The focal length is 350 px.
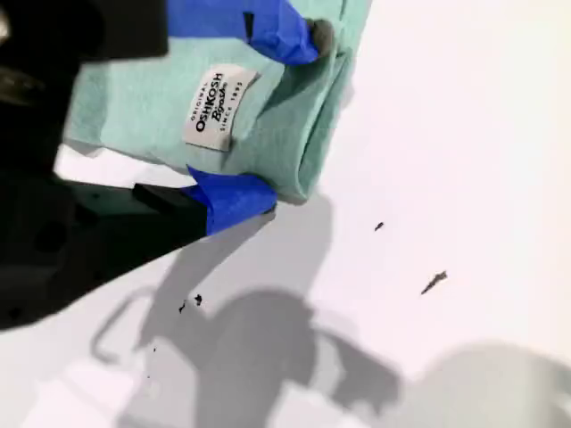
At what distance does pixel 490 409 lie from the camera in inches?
2.63

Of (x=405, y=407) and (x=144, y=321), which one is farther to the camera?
(x=144, y=321)

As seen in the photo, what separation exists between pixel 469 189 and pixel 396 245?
0.064ft

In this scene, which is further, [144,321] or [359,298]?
[144,321]

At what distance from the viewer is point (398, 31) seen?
0.086 metres

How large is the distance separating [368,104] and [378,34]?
0.062ft

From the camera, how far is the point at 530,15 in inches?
2.94

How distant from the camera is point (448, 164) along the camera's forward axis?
0.252 feet

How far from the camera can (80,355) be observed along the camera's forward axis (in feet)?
0.432

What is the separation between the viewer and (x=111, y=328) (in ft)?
0.409

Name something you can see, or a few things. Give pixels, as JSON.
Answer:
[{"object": "white sewn label", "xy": [215, 107]}]

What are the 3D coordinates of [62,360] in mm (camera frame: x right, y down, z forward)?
(-90, 56, 138)

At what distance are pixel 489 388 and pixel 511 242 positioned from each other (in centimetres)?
2.9

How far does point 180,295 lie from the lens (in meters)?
0.109

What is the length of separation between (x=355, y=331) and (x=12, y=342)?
166 mm

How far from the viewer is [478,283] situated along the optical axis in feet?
0.234

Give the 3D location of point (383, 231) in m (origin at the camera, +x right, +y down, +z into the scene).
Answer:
(0.022, 0.003, 0.080)
